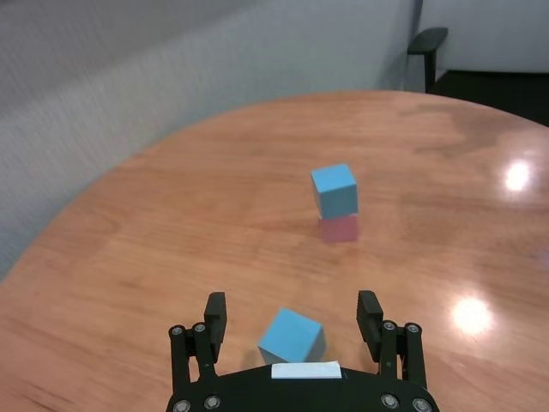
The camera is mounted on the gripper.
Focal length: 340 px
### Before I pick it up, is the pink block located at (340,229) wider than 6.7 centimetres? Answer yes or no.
No.

